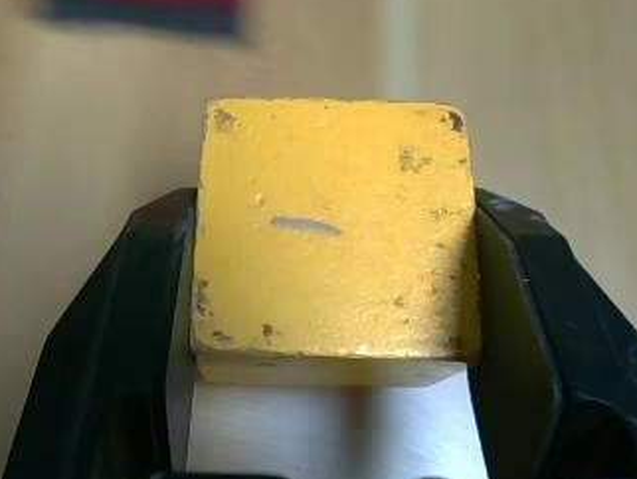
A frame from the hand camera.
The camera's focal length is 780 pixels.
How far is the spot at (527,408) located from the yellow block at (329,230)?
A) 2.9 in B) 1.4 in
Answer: B
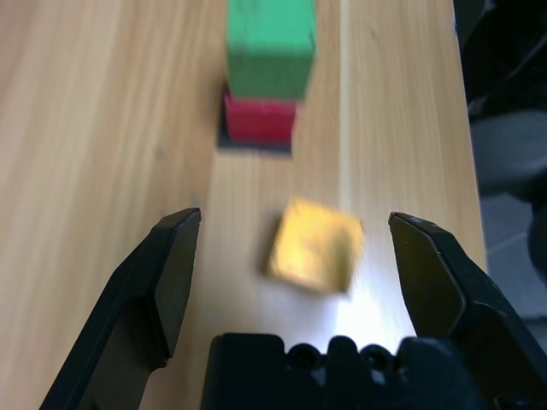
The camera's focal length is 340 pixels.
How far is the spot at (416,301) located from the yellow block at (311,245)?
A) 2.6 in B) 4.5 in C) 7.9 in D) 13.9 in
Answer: A
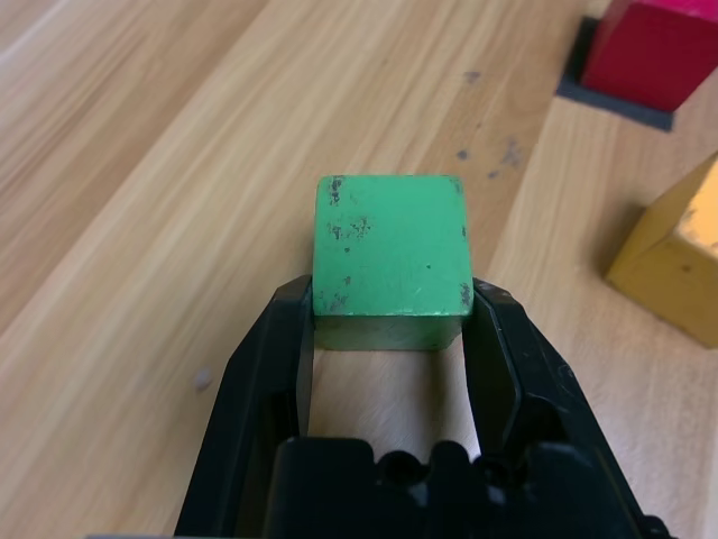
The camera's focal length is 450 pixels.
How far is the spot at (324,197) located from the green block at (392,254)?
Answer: 0.9 in.
